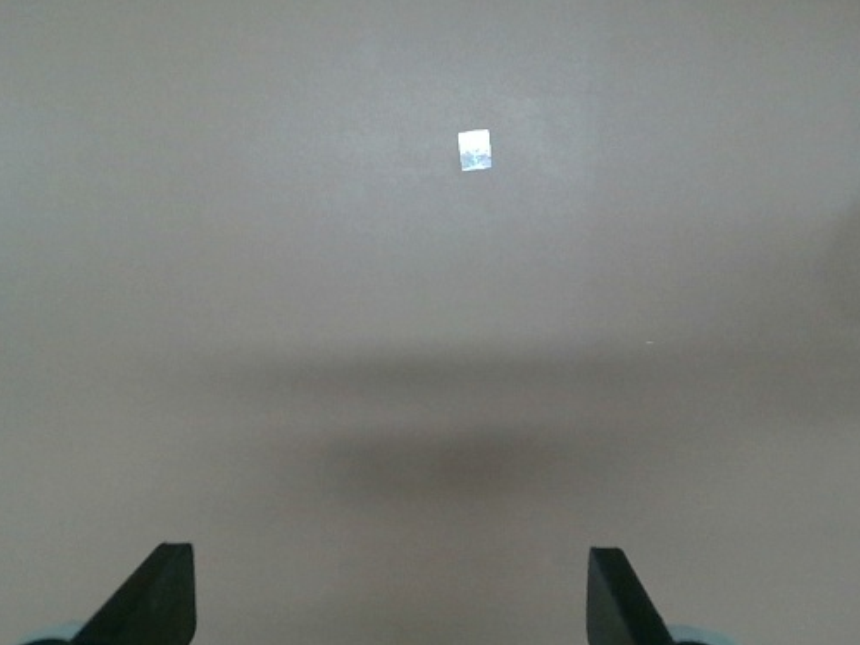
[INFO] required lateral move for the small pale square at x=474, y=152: right
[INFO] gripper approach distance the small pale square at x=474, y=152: 38.6 centimeters
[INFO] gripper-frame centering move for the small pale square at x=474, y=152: 4.0 centimeters to the right / 15.3 centimeters up
